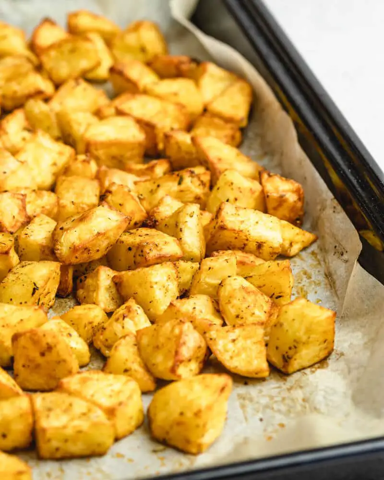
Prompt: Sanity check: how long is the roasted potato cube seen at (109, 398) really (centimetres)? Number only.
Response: 3.0

